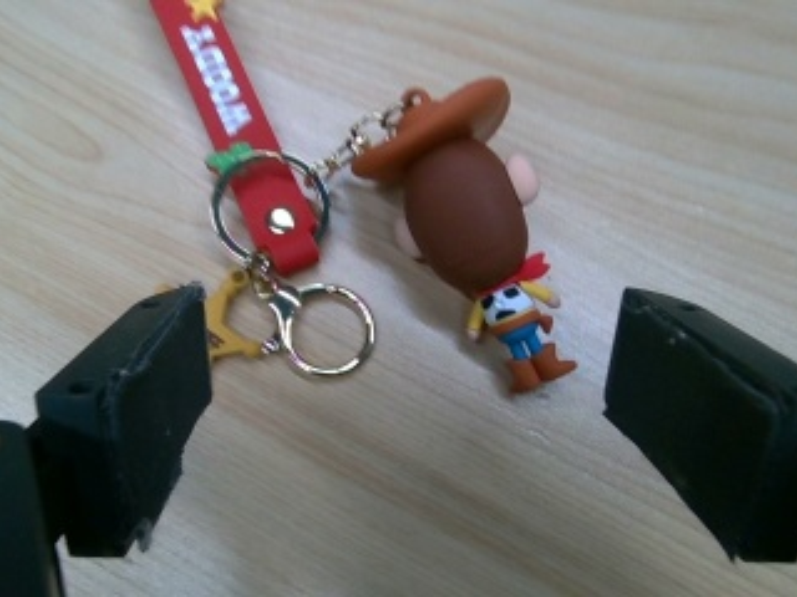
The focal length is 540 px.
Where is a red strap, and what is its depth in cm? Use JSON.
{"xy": [265, 190], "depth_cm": 14.0}
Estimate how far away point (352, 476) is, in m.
0.125
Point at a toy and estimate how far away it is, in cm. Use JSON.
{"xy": [466, 192], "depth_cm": 11.9}
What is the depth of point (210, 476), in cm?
12.4
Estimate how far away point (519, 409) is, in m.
0.131
